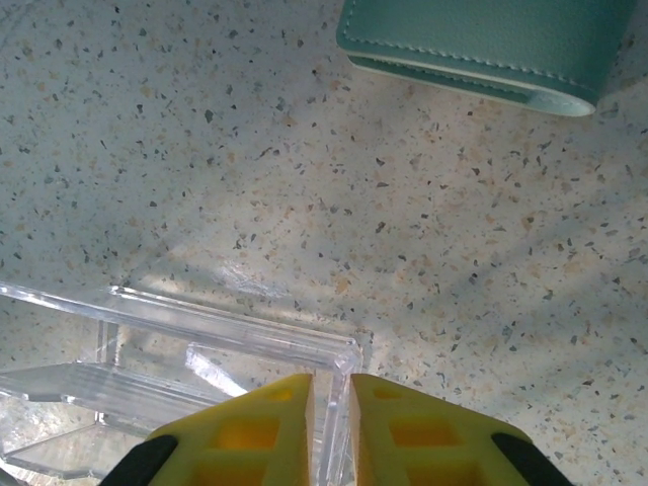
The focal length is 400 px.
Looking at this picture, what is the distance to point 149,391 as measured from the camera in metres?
0.152

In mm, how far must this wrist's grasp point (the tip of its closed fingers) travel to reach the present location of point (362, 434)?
29

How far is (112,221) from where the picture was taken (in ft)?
0.509

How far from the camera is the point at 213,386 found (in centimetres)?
15.7

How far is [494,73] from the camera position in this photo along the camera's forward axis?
0.339ft

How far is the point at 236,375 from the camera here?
0.154 metres

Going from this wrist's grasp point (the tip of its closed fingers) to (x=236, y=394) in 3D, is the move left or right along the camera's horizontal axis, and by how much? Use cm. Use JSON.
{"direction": "left", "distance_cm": 3.6}

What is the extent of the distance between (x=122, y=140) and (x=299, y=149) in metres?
0.070

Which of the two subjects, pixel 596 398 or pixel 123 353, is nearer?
pixel 596 398

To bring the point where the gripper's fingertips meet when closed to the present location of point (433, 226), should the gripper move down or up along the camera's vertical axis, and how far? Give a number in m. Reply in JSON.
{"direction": "up", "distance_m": 0.042}

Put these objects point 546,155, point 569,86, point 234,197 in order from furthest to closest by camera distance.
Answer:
point 234,197 → point 546,155 → point 569,86

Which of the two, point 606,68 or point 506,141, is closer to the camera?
point 606,68

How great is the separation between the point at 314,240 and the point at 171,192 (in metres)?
0.057

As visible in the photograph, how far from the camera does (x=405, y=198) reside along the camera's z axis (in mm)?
133

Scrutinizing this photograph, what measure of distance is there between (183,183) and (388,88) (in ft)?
0.264

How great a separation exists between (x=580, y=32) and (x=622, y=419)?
0.394 feet

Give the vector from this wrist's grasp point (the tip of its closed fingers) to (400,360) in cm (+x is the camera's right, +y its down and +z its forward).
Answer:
(2.5, 0.6, 4.8)

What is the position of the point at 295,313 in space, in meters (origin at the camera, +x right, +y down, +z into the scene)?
(-0.011, 0.024, 0.146)

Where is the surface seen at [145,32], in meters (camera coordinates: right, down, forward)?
(-0.065, -0.078, 0.142)

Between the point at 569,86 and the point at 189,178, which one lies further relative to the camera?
the point at 189,178

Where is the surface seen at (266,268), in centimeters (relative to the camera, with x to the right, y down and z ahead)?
(-2.2, 0.8, 14.6)

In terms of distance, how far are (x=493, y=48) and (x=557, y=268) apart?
71 millimetres

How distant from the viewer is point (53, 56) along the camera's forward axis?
15.0cm

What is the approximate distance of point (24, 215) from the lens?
163mm

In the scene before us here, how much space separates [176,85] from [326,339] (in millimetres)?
107

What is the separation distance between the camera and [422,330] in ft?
0.454

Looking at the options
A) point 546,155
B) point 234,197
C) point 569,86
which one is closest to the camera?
point 569,86
